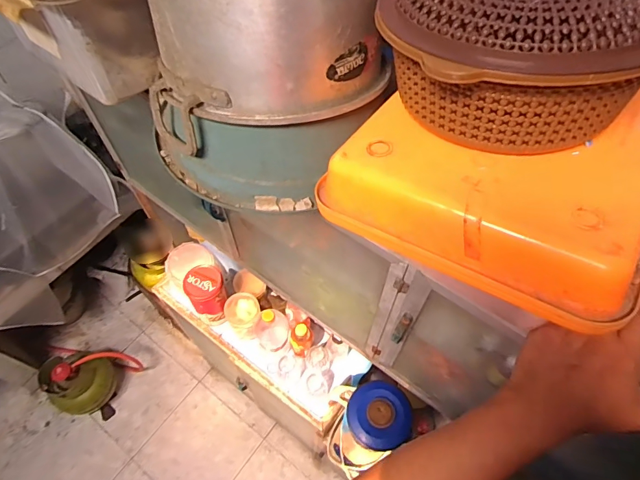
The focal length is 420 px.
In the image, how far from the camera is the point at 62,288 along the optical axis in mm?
2062

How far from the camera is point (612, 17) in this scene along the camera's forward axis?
263mm

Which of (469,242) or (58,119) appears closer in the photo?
(469,242)

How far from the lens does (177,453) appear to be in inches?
71.37

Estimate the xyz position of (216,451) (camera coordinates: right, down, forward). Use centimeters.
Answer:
(-45.2, 92.9, 182.8)

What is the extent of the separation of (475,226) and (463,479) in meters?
0.23

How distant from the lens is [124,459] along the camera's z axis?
1.83m

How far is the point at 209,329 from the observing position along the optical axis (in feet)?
3.92

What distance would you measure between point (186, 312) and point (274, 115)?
0.97 meters

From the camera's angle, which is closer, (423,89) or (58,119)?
(423,89)

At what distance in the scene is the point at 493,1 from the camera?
0.936 ft

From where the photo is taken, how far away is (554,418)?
0.35m

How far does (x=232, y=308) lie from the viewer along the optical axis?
111.3 cm

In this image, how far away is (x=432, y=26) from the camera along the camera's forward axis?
29.6 cm

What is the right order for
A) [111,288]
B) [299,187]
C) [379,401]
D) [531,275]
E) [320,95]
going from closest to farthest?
[531,275]
[320,95]
[299,187]
[379,401]
[111,288]

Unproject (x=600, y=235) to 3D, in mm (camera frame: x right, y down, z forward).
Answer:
(188, -3, 280)

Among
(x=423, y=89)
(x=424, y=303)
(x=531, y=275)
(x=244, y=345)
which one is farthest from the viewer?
(x=244, y=345)

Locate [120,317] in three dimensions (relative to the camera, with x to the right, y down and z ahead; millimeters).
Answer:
(-1020, 397, 2134)

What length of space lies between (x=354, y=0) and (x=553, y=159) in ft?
0.70

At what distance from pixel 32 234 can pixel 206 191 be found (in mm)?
1449

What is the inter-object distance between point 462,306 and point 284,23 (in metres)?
0.32

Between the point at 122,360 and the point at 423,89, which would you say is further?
the point at 122,360

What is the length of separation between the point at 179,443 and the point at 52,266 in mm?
922
